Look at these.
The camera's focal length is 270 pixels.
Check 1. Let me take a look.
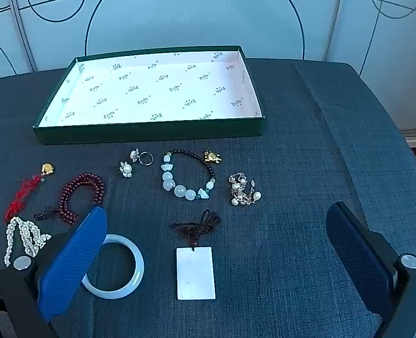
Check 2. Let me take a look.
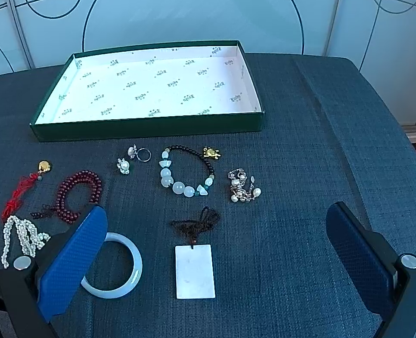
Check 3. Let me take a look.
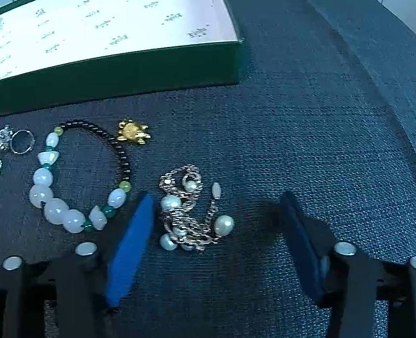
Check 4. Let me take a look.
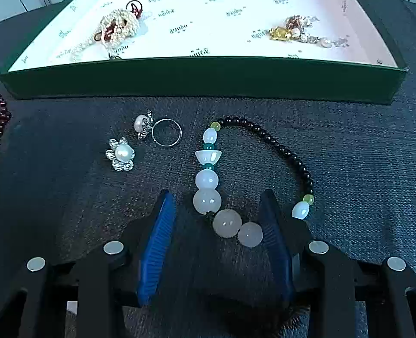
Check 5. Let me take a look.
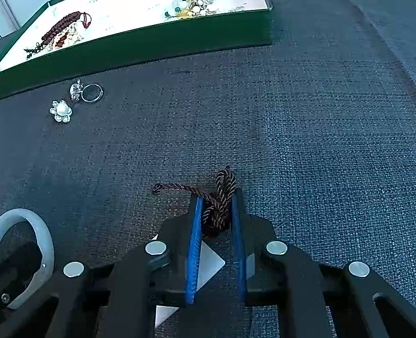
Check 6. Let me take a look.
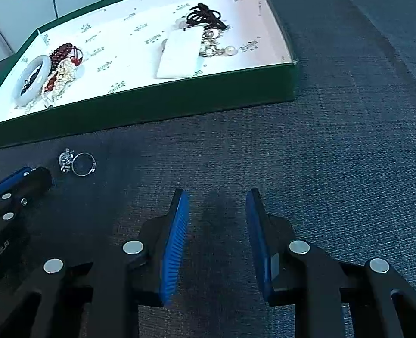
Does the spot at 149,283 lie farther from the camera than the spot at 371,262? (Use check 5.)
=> no
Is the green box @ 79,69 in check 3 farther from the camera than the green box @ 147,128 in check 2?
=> no
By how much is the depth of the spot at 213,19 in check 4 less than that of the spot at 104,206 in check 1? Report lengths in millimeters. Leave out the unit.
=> 64
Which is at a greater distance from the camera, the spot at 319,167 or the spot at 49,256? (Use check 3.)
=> spot at 319,167
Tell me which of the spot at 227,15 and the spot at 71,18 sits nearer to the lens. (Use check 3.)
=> spot at 227,15
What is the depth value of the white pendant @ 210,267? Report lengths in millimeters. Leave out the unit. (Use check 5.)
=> 122
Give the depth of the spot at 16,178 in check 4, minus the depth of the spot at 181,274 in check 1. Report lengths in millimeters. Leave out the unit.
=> -83
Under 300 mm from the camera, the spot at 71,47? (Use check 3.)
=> yes
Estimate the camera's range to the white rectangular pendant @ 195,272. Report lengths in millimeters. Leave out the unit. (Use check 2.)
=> 238
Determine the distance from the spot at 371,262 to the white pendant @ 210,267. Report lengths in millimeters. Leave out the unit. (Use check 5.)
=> 80
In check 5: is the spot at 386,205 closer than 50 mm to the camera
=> no
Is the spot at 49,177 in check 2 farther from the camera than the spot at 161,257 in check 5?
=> yes
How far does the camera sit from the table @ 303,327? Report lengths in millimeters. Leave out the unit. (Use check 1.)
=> 206
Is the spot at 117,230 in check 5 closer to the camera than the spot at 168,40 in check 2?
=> yes
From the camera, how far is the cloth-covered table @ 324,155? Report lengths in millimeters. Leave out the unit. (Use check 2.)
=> 328
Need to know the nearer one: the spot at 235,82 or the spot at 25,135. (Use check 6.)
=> spot at 235,82
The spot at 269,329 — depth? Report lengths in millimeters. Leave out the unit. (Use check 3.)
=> 98
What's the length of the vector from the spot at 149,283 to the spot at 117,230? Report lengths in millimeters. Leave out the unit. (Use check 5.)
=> 79
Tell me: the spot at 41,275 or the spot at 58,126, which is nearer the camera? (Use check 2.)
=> spot at 41,275
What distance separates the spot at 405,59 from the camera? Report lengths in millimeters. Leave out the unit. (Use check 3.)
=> 196
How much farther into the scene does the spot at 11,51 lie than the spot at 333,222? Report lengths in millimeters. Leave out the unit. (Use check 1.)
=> 372
